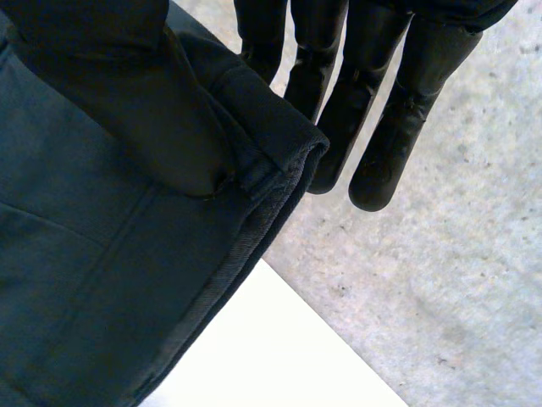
Query: I want to know how far point 437,133 is from the camera. Answer in meters. Format: JSON
Result: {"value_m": 0.562}
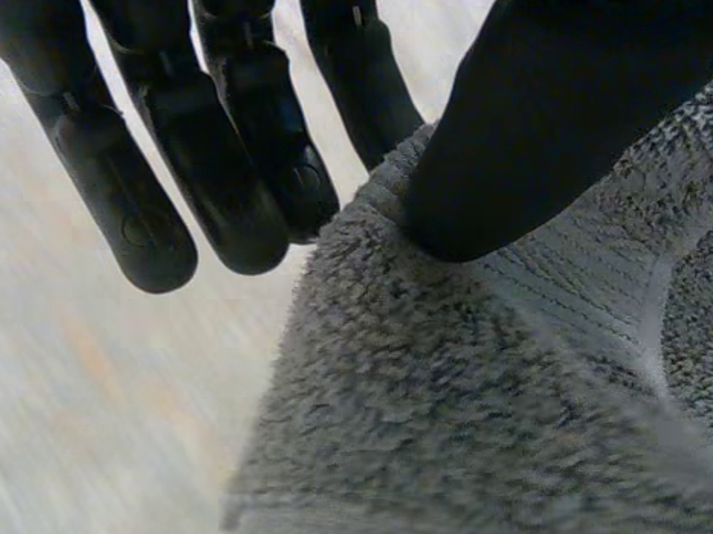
Query: I want to know how far point 142,369 is from the camera. Answer in meters. Format: JSON
Result: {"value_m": 0.515}
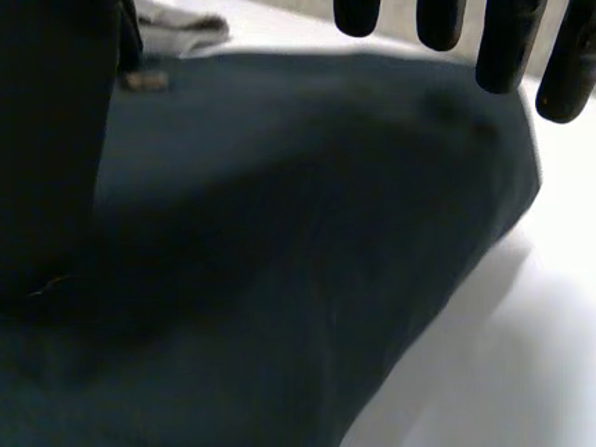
Query: I want to know how far point 581,198 is from the camera. Answer in meters. Format: JSON
Result: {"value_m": 0.323}
